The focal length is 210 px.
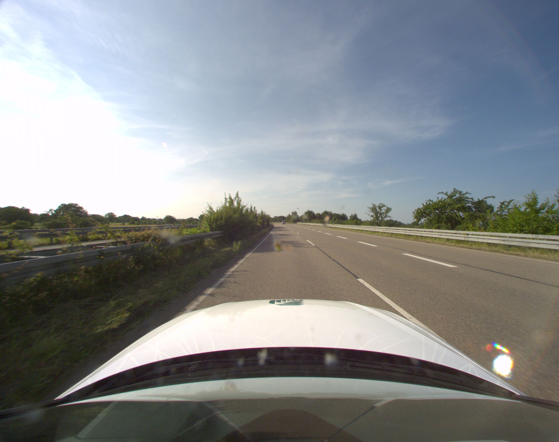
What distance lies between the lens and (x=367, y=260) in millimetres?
8276

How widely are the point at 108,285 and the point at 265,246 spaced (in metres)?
9.59

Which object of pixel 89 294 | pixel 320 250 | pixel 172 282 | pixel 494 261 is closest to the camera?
pixel 89 294

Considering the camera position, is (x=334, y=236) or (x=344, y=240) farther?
(x=334, y=236)

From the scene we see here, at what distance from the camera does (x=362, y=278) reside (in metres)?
5.57

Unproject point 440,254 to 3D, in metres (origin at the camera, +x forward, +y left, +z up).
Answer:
(9.60, -7.20, -1.58)

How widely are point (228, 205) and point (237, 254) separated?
599 cm

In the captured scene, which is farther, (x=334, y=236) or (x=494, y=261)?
(x=334, y=236)

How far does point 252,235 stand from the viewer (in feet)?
67.2

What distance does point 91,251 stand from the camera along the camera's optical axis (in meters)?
4.50

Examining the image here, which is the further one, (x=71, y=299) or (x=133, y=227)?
(x=133, y=227)

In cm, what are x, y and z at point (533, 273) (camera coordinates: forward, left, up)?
(602, -719, -153)

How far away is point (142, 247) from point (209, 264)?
1995 mm

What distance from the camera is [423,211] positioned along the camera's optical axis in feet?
104

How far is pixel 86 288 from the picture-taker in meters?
3.69

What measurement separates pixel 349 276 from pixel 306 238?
43.8 ft

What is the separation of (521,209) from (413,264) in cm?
1142

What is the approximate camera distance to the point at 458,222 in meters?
30.6

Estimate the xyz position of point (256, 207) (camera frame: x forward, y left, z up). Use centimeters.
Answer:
(2825, 365, 170)

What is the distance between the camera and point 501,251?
9711 mm

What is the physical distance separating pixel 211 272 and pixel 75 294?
3326mm

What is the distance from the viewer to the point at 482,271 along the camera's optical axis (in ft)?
20.8

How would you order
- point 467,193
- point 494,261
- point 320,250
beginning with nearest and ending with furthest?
point 494,261 < point 320,250 < point 467,193
